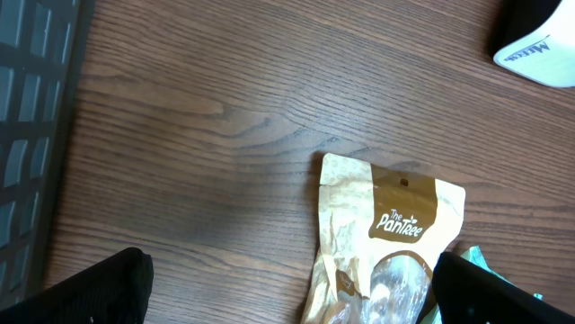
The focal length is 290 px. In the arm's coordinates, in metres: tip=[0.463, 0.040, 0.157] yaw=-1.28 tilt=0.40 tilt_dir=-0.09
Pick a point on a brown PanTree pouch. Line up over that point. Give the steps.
Brown PanTree pouch: pixel (392, 211)
Where the gripper would land: (258, 184)
Error right in the picture ≈ 0.105 m
Error up in the picture ≈ -0.017 m
Picture right, in the arm's axes = (cos(yaw), sin(yaw)) = (cos(-1.28), sin(-1.28)) = (0.287, -0.958)
Picture up, in the arm's axes = (-sin(yaw), cos(yaw)) = (0.958, 0.287)
Move = error right · picture right + error up · picture up = 0.105 · (0.287, -0.958) + (-0.017) · (0.958, 0.287) = (0.014, -0.105) m
Goal = tip + move = (0.463, 0.040) + (0.014, -0.105) = (0.477, -0.065) m
Distance to move = √(0.014² + (-0.105)²) = 0.106 m
Already lined up (within 0.02 m)? 0.106 ≥ 0.02, so no
